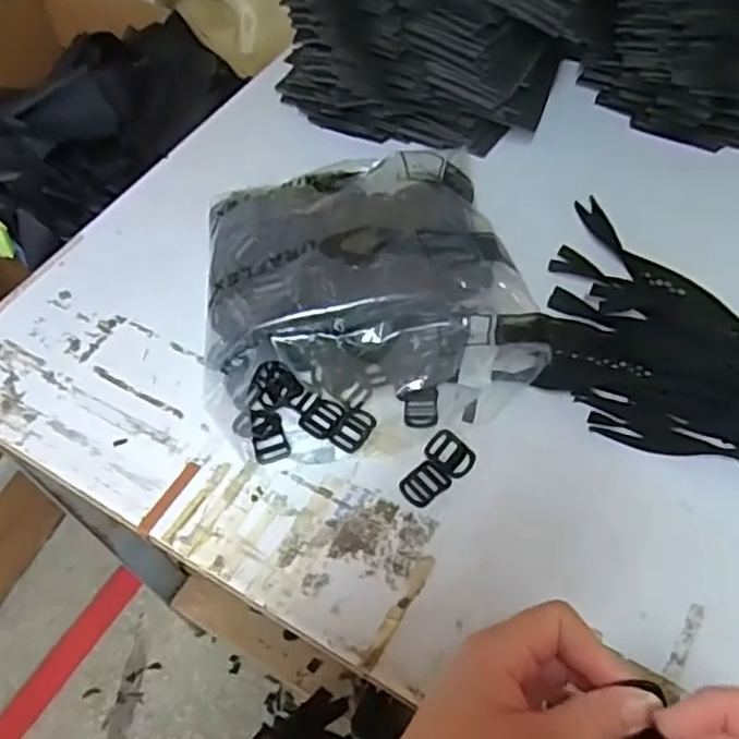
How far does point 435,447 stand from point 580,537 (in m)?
0.120

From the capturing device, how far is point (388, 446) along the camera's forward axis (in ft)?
1.738

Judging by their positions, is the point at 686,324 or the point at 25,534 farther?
the point at 25,534

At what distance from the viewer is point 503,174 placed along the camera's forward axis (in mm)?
688

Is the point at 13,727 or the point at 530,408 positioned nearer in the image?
the point at 530,408

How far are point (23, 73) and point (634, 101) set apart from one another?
116.6 centimetres

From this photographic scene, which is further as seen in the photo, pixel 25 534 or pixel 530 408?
pixel 25 534

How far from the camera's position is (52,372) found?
0.594 metres

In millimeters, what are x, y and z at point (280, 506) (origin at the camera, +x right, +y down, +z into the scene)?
(-65, 101, 511)

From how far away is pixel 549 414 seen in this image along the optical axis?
0.536 m

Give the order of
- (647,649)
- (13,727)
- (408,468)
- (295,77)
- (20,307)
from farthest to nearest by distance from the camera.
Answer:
(13,727) → (295,77) → (20,307) → (408,468) → (647,649)

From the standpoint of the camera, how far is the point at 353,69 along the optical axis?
0.676 meters

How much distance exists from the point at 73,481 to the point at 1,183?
56.1cm

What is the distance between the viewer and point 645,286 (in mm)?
579

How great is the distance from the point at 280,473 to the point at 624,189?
1.830 feet

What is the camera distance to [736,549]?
1.533ft

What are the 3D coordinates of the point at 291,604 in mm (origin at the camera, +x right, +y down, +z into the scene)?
(-52, 158, 468)

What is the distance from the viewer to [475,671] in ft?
0.961

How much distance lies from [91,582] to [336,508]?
3.022 feet

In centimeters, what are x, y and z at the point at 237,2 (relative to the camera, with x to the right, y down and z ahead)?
(-21.3, -58.9, 111.6)

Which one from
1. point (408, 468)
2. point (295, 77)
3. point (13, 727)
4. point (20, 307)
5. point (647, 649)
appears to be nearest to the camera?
point (647, 649)

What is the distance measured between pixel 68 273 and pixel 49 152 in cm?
31.4

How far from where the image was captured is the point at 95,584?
1243mm
